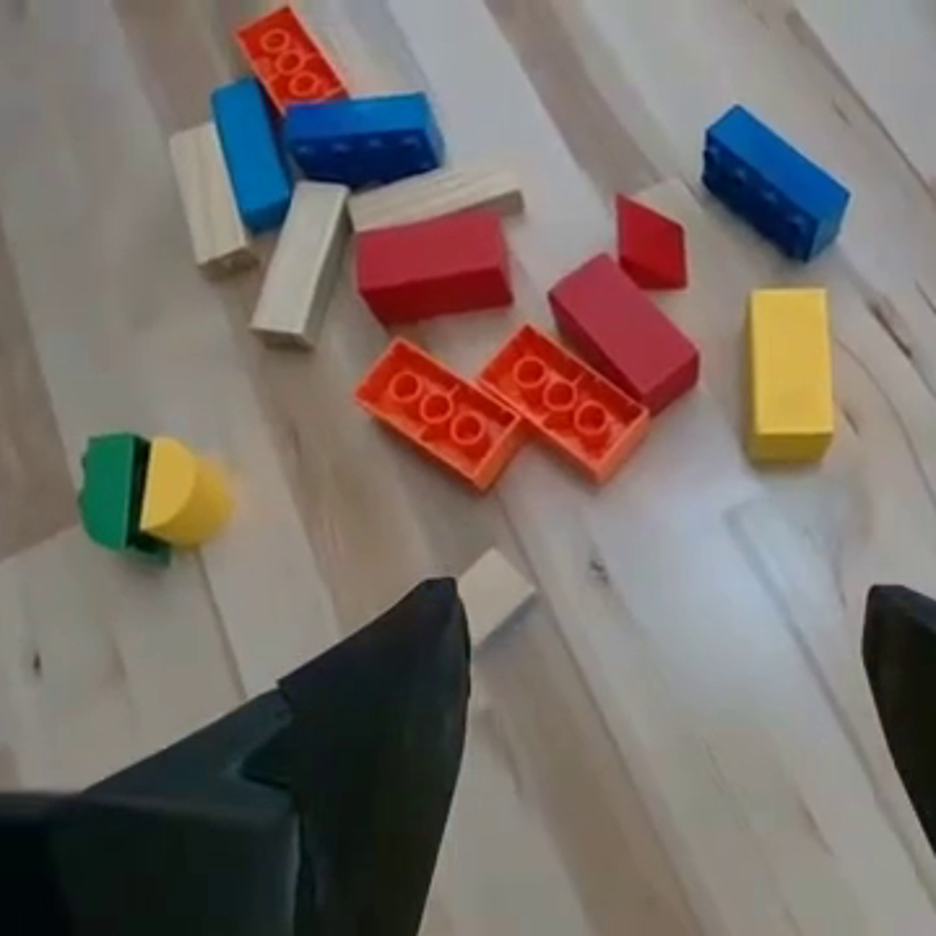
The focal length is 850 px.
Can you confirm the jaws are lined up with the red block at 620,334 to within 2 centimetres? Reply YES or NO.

YES

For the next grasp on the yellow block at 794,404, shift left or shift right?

Right

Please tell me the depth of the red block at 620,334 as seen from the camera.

33.3 centimetres

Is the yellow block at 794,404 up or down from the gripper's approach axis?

Down

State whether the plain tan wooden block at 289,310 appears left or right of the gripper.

Left

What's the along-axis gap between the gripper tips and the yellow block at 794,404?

21.2 centimetres

